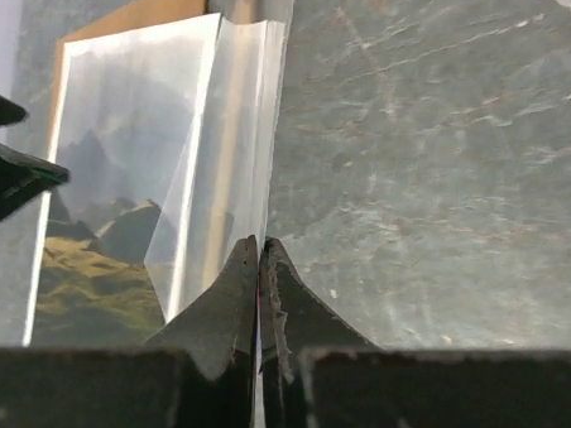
### Which is nearer in depth, the surface at x=380, y=316 or the surface at x=298, y=345? Tell me briefly.
Should be the surface at x=298, y=345.

### Compared with the surface at x=142, y=107, is the surface at x=505, y=236 farther from the camera? Yes or no?
no

### Which is at a greater distance from the camera, the surface at x=111, y=306 or the surface at x=82, y=76? Tell me briefly.
It's the surface at x=82, y=76.

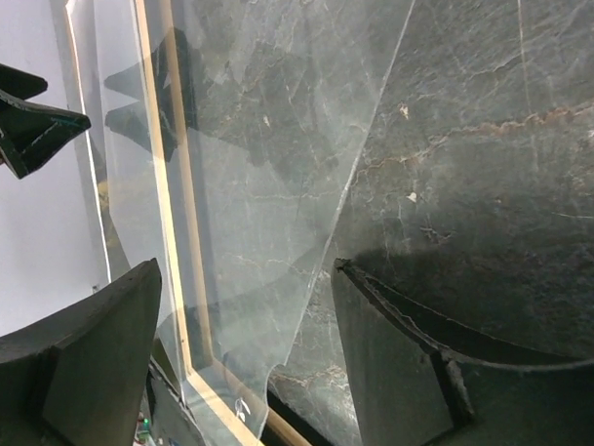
### Which is nearer in depth, the surface at x=139, y=46 or the surface at x=477, y=301? Tell me briefly.
Should be the surface at x=477, y=301.

### Compared with the surface at x=217, y=356, is the surface at x=21, y=285 farther from the camera? Yes or no?
yes

### Which is at a greater distance from the camera, the surface at x=107, y=250 or the surface at x=547, y=13? Tell me briefly.
It's the surface at x=107, y=250.

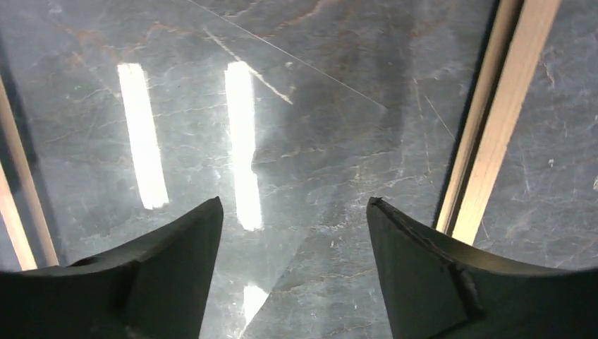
### Which is nearer in depth, the surface at x=343, y=96 or the surface at x=376, y=241? Tell me briefly.
Should be the surface at x=376, y=241.

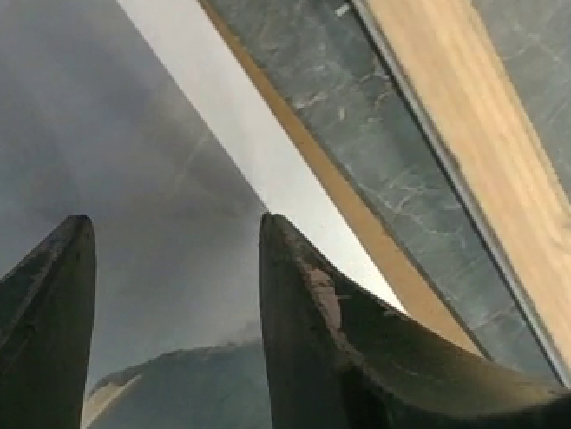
### Which is nearer in depth, the surface at x=37, y=372 or the surface at x=257, y=124? Tell me briefly.
Should be the surface at x=37, y=372.

